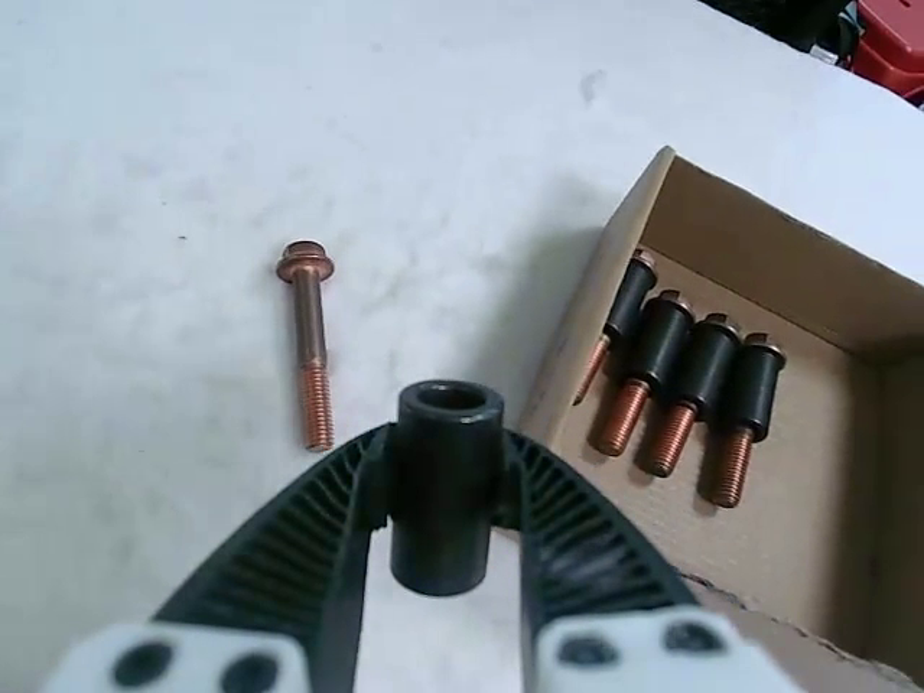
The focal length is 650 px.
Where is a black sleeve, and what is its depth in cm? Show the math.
Location: (449, 506)
Edges: (435, 596), (455, 382)
Apparent size = √((455 − 435)² + (596 − 382)²) = 215 px
Real size ≈ 4.2 cm
Distance = focal length × real size ÷ apparent size = 650 × 4.2 ÷ 215 = 12.7 cm
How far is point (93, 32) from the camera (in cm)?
27.1
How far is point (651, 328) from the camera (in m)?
0.25
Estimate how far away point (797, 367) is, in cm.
28.1
